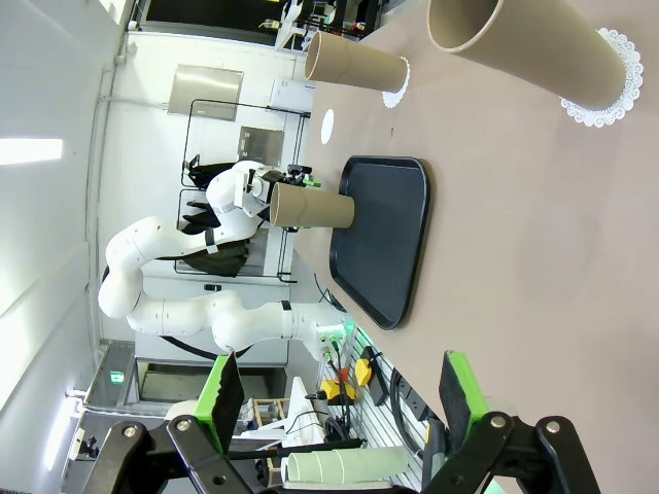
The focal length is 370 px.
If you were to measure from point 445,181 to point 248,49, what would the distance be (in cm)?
424.2

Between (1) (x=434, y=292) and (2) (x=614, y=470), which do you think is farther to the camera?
(1) (x=434, y=292)

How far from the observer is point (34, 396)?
226.8 centimetres

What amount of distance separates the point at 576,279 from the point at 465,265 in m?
0.15

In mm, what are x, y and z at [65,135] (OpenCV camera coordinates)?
(-2363, -1111, 2588)

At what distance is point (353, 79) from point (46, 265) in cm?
320.5

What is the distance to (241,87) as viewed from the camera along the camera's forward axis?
12.846 feet

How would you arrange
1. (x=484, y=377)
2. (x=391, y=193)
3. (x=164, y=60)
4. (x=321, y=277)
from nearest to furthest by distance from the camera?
(x=484, y=377)
(x=391, y=193)
(x=321, y=277)
(x=164, y=60)

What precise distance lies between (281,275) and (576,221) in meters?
4.48

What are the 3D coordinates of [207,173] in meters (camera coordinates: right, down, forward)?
(-1.348, -0.946, 3.847)

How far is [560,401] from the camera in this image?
26.7 centimetres

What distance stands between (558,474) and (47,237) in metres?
3.51

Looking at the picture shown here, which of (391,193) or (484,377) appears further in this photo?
(391,193)

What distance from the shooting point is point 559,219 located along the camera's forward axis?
0.952 ft

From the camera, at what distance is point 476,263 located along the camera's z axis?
0.40m

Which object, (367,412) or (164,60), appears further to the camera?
(164,60)

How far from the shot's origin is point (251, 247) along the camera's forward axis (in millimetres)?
4474

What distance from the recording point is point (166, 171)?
12.921ft

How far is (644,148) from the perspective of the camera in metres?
0.20

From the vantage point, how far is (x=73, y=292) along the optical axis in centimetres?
318.0

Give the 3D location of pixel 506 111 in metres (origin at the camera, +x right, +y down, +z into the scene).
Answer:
(0.191, -0.162, 0.354)

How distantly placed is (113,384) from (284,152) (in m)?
3.88

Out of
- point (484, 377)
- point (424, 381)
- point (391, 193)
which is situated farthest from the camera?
point (391, 193)
